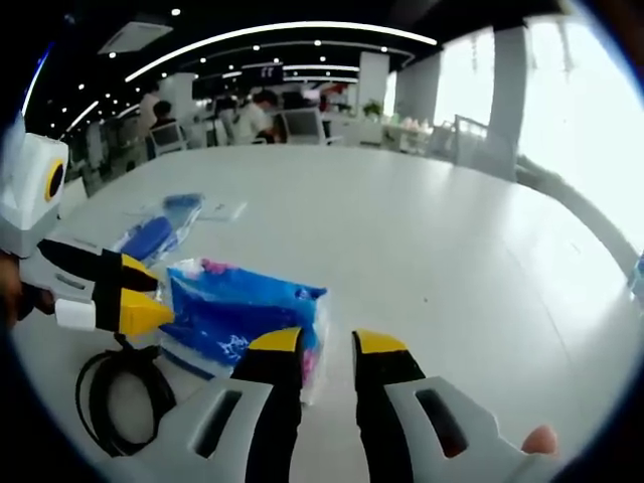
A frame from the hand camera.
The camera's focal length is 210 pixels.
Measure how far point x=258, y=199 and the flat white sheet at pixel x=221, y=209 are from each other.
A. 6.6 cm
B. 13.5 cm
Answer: A.
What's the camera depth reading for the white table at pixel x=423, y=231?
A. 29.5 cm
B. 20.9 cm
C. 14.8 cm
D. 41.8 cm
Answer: A.
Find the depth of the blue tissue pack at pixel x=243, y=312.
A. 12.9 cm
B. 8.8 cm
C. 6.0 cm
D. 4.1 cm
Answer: A.
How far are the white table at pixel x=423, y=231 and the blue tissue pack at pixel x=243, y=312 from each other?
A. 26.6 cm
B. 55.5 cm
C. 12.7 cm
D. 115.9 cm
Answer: A.
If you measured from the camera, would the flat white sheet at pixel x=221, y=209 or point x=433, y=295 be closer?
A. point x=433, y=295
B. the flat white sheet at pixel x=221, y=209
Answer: A.
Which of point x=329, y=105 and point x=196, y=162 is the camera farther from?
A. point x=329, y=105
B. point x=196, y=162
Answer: A.
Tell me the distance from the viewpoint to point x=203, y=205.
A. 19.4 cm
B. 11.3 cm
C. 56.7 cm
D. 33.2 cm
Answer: D.
